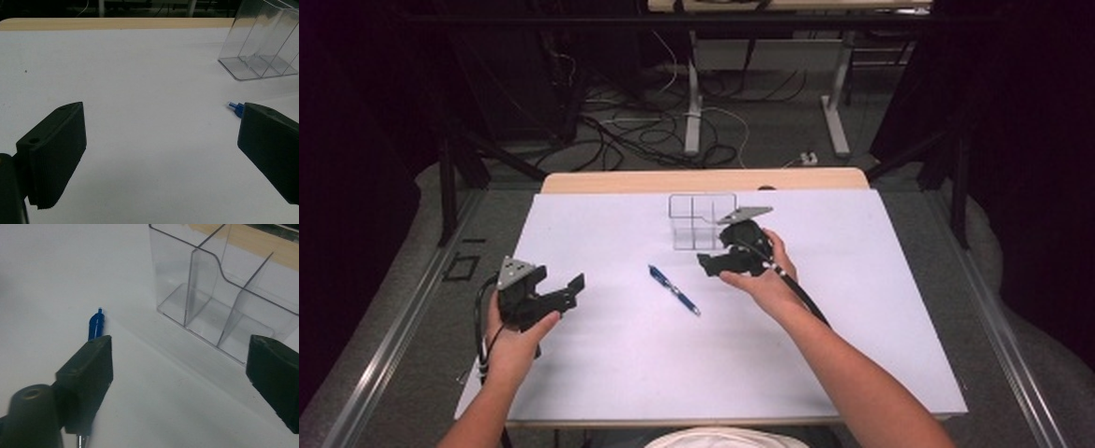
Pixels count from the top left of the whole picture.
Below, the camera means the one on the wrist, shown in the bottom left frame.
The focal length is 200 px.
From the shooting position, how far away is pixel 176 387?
189 mm

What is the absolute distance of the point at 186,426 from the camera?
0.170 metres

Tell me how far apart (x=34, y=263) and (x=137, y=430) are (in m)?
0.278

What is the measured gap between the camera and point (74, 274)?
0.936 feet

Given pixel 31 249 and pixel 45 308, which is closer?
pixel 45 308

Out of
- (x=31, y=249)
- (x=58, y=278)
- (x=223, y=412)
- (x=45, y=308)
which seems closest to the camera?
(x=223, y=412)

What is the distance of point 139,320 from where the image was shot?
0.769 feet

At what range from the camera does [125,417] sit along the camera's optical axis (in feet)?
0.587

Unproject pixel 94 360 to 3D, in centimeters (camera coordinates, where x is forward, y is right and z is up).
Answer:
(7.9, -2.1, -0.9)

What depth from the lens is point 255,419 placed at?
168 mm

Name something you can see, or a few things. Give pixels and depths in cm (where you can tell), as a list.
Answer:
- organizer (238,284)
- pen (96,323): 22.7 cm

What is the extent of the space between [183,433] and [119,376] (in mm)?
78

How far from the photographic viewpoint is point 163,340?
0.218 meters

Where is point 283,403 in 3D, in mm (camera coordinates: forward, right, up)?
(73, 50, -25)

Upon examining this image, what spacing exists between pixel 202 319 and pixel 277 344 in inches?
4.18

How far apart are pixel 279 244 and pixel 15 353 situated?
27.1 centimetres

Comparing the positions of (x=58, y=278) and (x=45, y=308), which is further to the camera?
(x=58, y=278)

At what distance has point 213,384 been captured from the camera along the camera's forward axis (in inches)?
7.36
